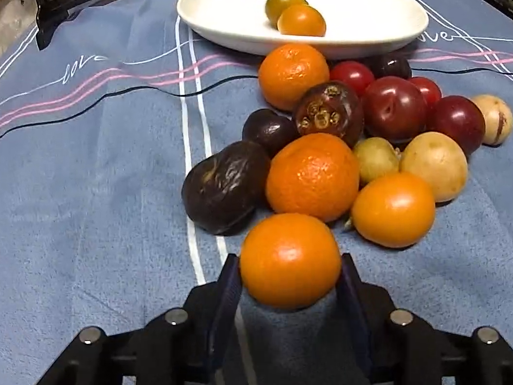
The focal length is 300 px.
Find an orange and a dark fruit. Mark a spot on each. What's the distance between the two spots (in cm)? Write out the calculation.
Orange: at (288, 258), depth ≈ 9.7 cm
Dark fruit: at (224, 188), depth ≈ 12.2 cm
Offset in the image plane ≈ 3.5 cm
Depth offset = 12.2 - 9.7 = 2.5 cm
Total distance = sqrt(offset in the image plane^2 + depth offset^2) = sqrt(3.5^2 + 2.5^2) = 4.3 cm
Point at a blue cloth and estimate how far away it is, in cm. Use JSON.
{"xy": [41, 236], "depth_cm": 13.1}
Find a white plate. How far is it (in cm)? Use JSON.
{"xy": [369, 18], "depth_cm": 28.0}
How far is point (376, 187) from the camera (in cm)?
12.3
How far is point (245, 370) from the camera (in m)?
0.102
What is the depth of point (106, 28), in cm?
29.0
